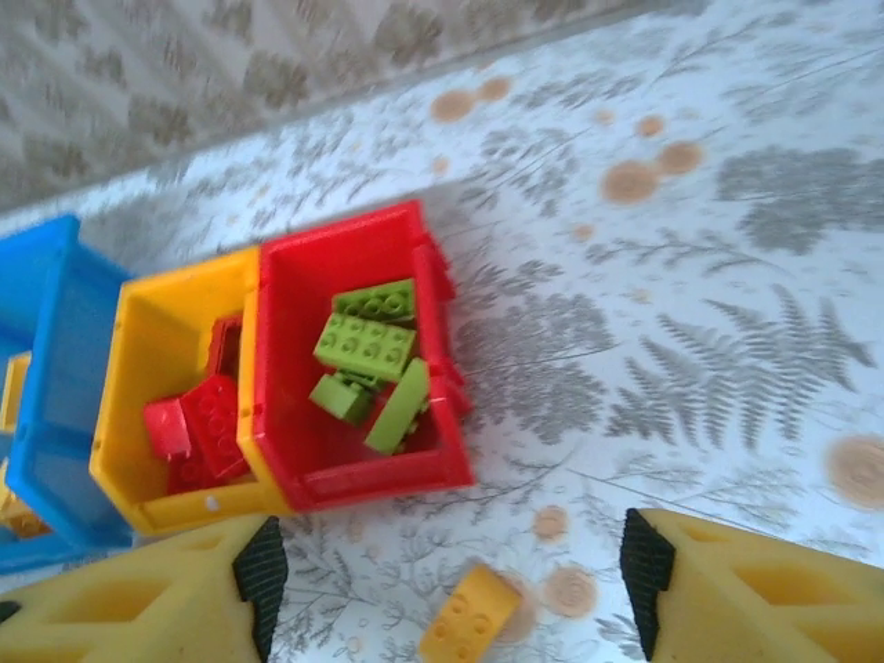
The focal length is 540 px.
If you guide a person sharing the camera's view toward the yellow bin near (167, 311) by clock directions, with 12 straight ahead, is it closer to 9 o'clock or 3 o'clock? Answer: 9 o'clock
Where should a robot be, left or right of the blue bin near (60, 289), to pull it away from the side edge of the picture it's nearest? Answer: right
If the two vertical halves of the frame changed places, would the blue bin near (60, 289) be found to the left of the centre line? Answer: no
